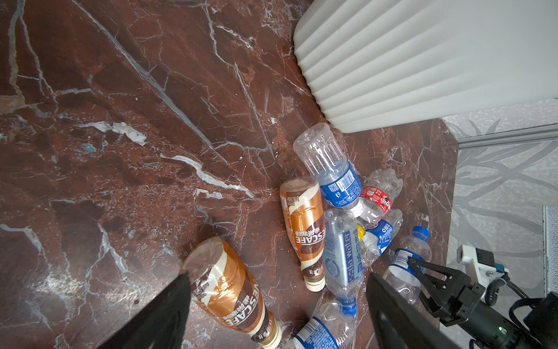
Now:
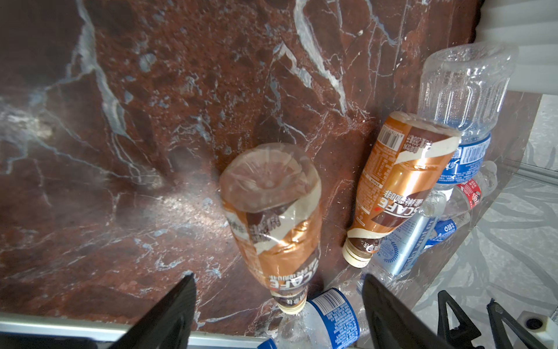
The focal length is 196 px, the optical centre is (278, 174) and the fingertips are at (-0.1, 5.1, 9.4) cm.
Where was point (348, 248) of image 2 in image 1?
[305, 279]
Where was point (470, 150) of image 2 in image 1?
[341, 182]
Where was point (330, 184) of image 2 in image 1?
[267, 240]
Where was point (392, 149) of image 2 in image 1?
[285, 207]
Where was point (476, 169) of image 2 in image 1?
[356, 189]
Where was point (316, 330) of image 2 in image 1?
out of view
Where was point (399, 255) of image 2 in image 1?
[341, 268]
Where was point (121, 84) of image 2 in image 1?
[122, 249]
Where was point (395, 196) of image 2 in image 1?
[300, 233]
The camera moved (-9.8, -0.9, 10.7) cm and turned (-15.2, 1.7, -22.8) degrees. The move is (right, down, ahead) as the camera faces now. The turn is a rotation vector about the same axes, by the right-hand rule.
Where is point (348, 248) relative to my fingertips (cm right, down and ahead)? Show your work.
In image 1: (305, 279)
Lens distortion: small
Without the rotation = (305, 279) rotated by (15.2, -1.7, 22.8) degrees = (268, 221)
Disparity in x = 268 - 348 = -80 px
Pixels from centre = 268 - 278 = -10 px
Depth = (focal length * move right - pixels from centre * move ahead) / disparity = (196 * (-9.8) - (-10) * 10.7) / (-80) = (-1920.8 - (-107)) / (-80) = -1813.8 / (-80) = 22.7 cm
Right of the camera ~ 8.2 cm
Down from the camera ~ 8.0 cm
From the fingertips = (right, down, depth) - fingertips = (8.2, 8.0, 22.7) - (-0.1, 5.1, 9.4) = (8.3, 2.9, 13.3) cm
Would the fingertips close on that exact spot? no
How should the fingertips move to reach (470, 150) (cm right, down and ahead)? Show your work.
In image 1: (341, 182)
Lens distortion: small
Without the rotation = (341, 182) rotated by (15.2, -1.7, 22.8) degrees = (337, 154)
Disparity in x = 337 - 470 = -133 px
Pixels from centre = 337 - 278 = 59 px
Depth = (focal length * move right - pixels from centre * move ahead) / disparity = (196 * (-9.8) - 59 * 10.7) / (-133) = (-1920.8 - 631.3) / (-133) = -2552.1 / (-133) = 19.2 cm
Right of the camera ~ 18.9 cm
Down from the camera ~ -2.2 cm
From the fingertips = (right, down, depth) - fingertips = (18.9, -2.2, 19.2) - (-0.1, 5.1, 9.4) = (19.0, -7.3, 9.8) cm
Would the fingertips close on that exact spot? no
